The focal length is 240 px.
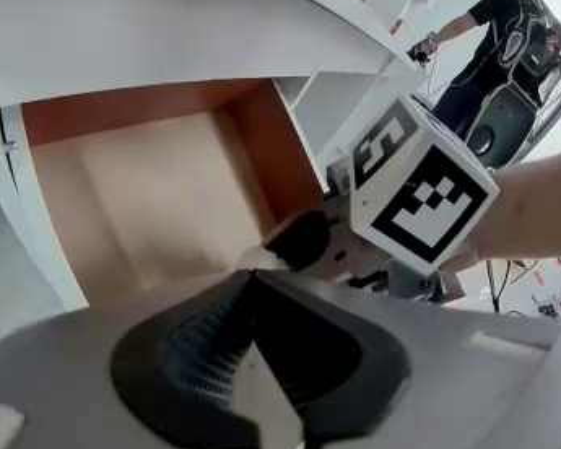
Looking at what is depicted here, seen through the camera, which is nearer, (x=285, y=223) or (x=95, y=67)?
(x=95, y=67)

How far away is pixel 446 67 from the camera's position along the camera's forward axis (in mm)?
1841

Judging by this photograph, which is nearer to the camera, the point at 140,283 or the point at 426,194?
the point at 426,194

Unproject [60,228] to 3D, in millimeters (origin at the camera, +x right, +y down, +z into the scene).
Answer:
(-188, 16, 171)

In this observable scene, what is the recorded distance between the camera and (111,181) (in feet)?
0.68

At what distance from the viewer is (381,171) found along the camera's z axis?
0.13 m

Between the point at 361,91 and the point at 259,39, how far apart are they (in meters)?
0.64

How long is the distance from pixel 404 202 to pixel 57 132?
0.27m

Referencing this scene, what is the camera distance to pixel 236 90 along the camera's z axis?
0.28 meters

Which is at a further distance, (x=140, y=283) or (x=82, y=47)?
(x=140, y=283)

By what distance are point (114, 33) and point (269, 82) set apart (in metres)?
0.24

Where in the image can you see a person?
(504, 49)

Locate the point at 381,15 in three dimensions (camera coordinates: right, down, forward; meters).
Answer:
(0.647, -1.174, 1.063)

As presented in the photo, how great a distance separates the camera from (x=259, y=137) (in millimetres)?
322

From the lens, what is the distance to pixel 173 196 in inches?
10.10

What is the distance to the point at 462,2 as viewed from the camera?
1.43m

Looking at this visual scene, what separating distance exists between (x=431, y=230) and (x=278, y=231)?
131 millimetres

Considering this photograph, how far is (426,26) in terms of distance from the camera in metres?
1.71
